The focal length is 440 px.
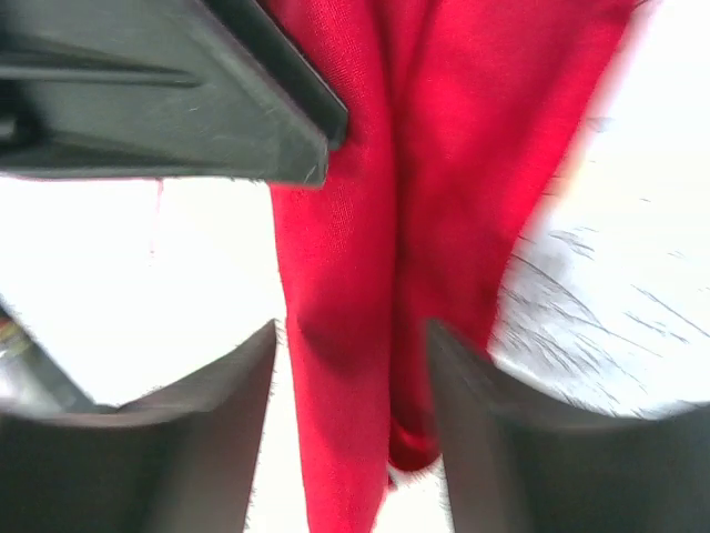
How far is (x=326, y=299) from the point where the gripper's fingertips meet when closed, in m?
0.013

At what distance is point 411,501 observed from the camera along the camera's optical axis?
210mm

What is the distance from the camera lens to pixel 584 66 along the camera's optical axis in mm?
114

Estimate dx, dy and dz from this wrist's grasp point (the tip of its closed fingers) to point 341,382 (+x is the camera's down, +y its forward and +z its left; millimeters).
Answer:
(21, 8, 4)

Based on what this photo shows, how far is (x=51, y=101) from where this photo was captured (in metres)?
0.103

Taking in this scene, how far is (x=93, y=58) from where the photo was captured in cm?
9.6

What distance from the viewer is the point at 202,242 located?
0.761ft

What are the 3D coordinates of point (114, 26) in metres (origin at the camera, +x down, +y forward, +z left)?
(-0.053, 0.092, 0.052)

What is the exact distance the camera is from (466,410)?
0.097 meters

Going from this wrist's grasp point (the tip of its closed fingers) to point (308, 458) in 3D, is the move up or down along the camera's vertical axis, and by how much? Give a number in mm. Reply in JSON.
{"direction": "down", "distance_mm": 55}

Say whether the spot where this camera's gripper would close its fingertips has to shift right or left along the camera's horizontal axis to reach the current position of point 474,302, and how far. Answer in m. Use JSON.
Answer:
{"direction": "right", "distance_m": 0.042}

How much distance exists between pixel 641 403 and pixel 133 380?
1.103 ft

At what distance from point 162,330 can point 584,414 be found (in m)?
0.274

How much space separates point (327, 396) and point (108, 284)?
0.226 m

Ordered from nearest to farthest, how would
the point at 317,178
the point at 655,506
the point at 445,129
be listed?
the point at 655,506 < the point at 317,178 < the point at 445,129

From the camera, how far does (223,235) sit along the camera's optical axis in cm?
22.0

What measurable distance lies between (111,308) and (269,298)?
0.170 meters

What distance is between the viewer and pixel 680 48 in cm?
10.4

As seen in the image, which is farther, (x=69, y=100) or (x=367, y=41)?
(x=367, y=41)

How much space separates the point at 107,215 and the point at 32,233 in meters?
0.133

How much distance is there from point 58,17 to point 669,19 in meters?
0.139

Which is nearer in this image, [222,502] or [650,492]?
[650,492]

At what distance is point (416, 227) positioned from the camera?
151 millimetres

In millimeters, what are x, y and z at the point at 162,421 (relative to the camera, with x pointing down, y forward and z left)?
(22, 64, 28)

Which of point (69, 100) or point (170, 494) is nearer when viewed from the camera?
point (170, 494)

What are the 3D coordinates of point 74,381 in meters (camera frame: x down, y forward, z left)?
(0.106, 0.415, 0.270)

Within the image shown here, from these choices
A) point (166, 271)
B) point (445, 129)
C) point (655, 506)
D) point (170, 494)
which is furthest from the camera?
point (166, 271)
